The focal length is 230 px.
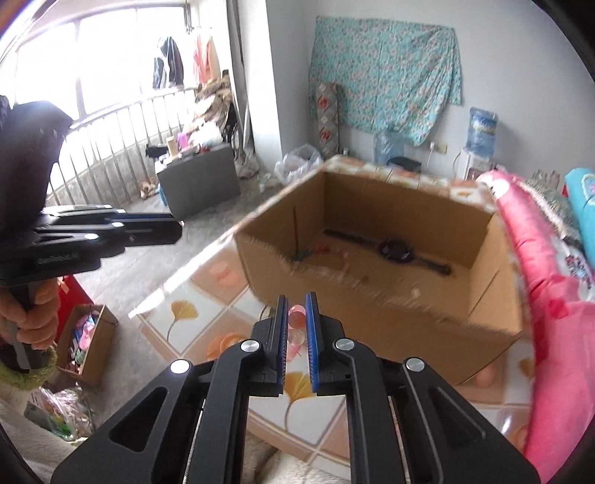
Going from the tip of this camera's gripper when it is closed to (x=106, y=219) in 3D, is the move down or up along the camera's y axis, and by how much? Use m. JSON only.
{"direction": "up", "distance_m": 0.057}

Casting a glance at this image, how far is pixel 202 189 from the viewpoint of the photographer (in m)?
1.491

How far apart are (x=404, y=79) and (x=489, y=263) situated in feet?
6.374

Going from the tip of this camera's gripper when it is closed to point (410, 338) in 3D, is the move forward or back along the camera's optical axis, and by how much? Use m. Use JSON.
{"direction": "forward", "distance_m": 0.051}

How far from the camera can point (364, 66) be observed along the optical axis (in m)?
1.462

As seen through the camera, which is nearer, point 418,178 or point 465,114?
point 418,178

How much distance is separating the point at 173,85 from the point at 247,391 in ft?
7.648

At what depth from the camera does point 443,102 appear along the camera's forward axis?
1.312m

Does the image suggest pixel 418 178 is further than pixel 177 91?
No

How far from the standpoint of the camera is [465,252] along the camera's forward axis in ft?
1.003

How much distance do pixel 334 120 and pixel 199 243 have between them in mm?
1519

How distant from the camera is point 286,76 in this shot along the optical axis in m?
1.480

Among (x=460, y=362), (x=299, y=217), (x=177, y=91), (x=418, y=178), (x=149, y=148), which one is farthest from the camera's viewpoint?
(x=177, y=91)

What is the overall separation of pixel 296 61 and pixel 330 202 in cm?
185.7

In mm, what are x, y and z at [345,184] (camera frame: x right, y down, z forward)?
(87, -106, 378)

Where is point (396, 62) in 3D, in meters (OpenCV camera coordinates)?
(0.846, -1.532, 1.307)

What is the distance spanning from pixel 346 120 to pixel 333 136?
0.226 meters

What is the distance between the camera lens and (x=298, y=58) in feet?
4.914

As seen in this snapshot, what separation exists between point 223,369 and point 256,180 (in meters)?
1.947

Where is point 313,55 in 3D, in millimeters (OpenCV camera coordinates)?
(171, -1781, 1580)

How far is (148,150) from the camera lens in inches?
63.44

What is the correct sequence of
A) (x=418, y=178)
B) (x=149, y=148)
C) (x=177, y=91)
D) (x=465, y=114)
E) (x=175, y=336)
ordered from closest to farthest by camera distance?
(x=175, y=336) → (x=418, y=178) → (x=465, y=114) → (x=149, y=148) → (x=177, y=91)

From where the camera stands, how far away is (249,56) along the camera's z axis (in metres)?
1.312

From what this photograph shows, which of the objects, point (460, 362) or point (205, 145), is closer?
point (460, 362)

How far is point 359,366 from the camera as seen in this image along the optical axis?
0.221ft

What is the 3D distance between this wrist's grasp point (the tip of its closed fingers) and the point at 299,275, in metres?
0.087

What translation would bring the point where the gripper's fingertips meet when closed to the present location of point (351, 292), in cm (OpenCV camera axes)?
(4.7, 0.3, 5.9)
